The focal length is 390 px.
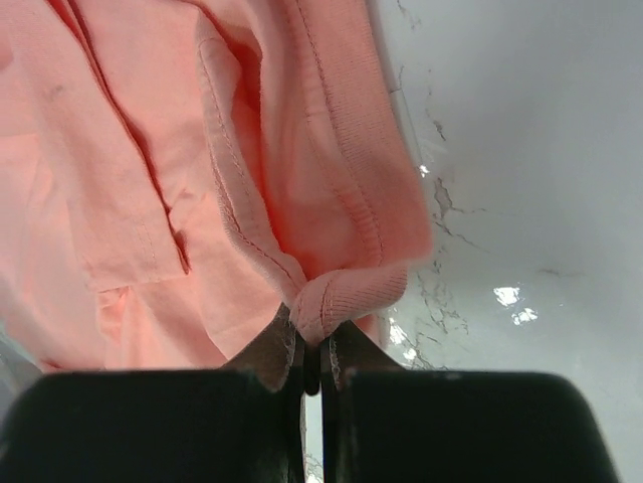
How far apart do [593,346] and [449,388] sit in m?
0.117

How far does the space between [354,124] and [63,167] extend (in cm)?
17.0

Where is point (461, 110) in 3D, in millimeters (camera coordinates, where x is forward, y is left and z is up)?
(113, -41, 38)

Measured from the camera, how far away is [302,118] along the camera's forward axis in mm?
136

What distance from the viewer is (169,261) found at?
0.703 feet

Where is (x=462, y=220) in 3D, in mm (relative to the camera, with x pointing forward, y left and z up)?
(127, -46, 7)

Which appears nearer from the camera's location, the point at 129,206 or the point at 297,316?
the point at 297,316

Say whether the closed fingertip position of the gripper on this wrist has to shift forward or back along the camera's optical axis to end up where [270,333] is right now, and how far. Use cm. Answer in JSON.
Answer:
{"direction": "back", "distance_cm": 5.0}

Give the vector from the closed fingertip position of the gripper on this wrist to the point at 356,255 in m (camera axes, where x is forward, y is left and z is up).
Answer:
(-0.006, -0.015, 0.016)

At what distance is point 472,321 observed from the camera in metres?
0.141

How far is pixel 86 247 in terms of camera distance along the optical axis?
0.747 feet

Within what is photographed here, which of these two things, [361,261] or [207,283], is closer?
[361,261]

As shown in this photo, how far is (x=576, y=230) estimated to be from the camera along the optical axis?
0.361 ft

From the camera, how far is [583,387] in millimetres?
129

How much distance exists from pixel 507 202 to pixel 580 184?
1.9cm

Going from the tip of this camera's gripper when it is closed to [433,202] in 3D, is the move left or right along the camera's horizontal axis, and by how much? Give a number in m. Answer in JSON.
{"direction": "right", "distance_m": 0.039}

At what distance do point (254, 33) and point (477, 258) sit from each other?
0.340 ft

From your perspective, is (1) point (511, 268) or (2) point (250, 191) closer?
(1) point (511, 268)

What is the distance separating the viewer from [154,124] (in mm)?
178

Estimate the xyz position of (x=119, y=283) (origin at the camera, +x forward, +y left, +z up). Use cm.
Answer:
(23.2, 11.9, -2.4)

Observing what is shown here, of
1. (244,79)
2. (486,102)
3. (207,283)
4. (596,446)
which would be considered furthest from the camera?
(207,283)

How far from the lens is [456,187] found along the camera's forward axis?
12.3 centimetres

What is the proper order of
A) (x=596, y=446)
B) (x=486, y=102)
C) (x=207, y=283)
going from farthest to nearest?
(x=207, y=283) > (x=486, y=102) > (x=596, y=446)

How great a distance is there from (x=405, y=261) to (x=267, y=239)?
0.052 m

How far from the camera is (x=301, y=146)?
0.140 m

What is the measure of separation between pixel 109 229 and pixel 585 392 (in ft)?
0.768

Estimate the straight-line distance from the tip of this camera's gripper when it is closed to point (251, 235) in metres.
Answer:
0.034
